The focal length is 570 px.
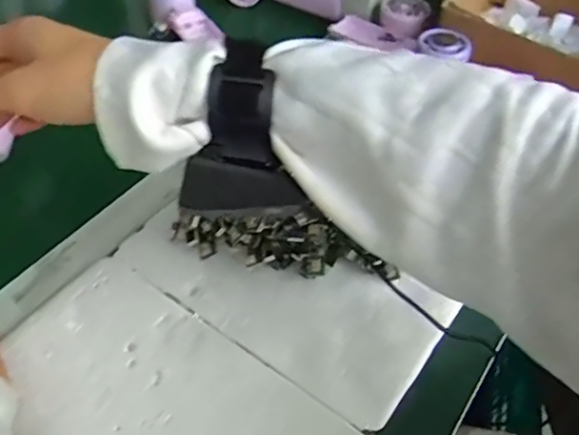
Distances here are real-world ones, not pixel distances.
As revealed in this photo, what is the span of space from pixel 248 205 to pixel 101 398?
17.3cm

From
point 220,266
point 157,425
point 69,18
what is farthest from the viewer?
point 69,18

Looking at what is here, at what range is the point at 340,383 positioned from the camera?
0.40 metres

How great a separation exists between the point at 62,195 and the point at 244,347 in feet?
0.93

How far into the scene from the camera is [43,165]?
1.882 feet

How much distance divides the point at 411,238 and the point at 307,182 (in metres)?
0.07

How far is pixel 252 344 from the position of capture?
416mm

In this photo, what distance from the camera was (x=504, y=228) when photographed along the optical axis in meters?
0.29

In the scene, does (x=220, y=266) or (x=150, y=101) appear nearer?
(x=150, y=101)

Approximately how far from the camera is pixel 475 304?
0.32 meters

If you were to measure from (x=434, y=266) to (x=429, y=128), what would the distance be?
0.08 m

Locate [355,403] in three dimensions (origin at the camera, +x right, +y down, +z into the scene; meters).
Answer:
(0.045, 0.127, 0.389)

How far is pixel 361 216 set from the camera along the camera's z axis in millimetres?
316

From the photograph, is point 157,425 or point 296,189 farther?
point 157,425

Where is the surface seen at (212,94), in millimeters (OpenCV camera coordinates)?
(-41, -65, 307)

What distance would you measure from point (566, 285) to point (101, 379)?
29.9 centimetres

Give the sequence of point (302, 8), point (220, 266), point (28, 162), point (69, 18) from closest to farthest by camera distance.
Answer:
point (220, 266)
point (28, 162)
point (302, 8)
point (69, 18)

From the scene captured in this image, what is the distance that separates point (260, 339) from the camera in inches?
16.51

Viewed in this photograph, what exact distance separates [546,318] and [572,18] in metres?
0.52

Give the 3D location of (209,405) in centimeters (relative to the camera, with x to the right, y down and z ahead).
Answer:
(-5.4, 12.7, 38.3)

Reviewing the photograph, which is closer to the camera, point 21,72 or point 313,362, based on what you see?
point 21,72

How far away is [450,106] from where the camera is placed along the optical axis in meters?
0.29

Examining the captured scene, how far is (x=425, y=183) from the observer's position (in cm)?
30.0
